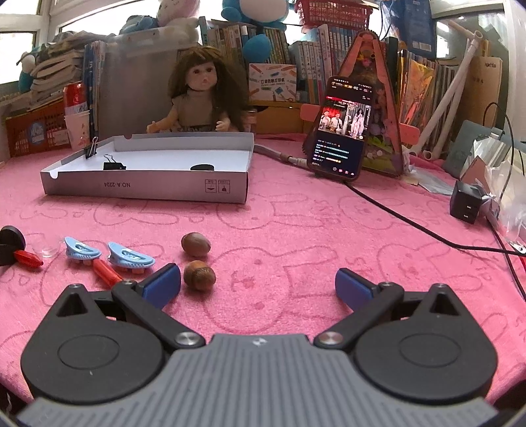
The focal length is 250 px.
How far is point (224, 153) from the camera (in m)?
0.433
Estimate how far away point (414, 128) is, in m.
0.360
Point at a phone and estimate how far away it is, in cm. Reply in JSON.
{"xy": [340, 134], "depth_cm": 33.9}
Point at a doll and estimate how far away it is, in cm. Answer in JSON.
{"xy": [209, 95], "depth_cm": 48.1}
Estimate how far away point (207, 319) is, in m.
0.131
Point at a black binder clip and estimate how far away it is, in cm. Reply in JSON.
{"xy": [108, 163], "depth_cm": 32.0}
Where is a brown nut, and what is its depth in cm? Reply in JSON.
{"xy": [200, 278], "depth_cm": 14.4}
